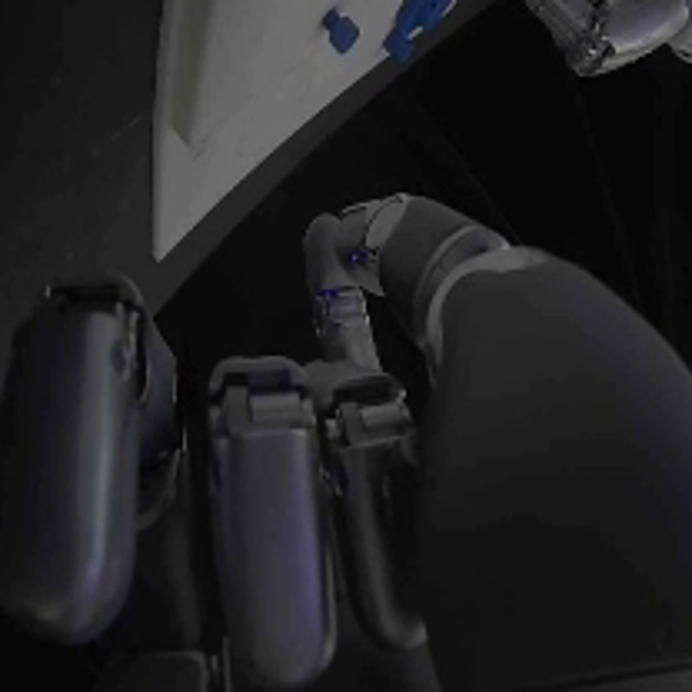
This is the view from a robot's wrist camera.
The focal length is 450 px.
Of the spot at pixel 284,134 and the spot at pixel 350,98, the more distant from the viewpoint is the spot at pixel 350,98.
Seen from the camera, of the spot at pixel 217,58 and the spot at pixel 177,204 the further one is the spot at pixel 177,204.
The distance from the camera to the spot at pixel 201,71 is 12.9 centimeters.
